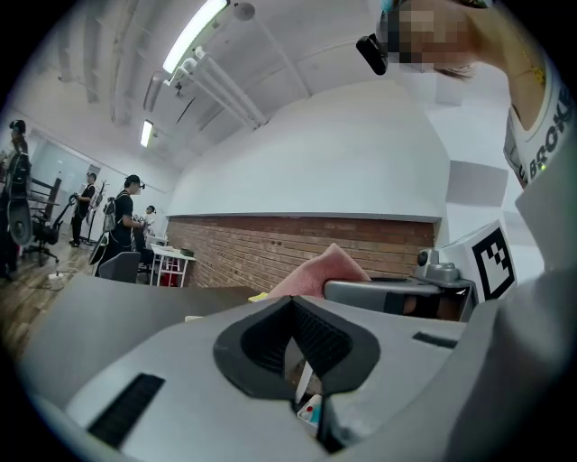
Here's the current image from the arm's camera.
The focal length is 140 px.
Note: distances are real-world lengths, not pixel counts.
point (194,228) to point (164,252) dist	2.3 ft
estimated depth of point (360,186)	2.6 ft
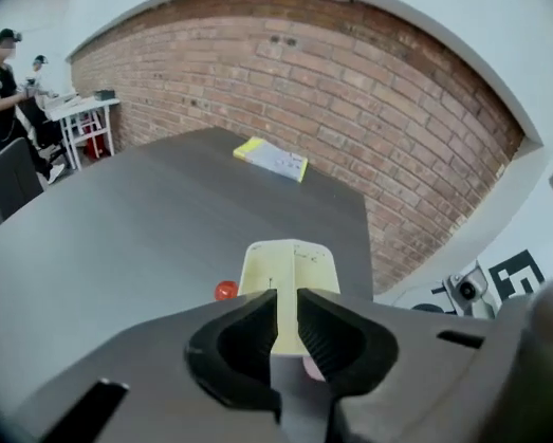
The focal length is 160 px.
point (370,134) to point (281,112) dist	1.2 ft
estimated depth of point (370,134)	1.7 ft
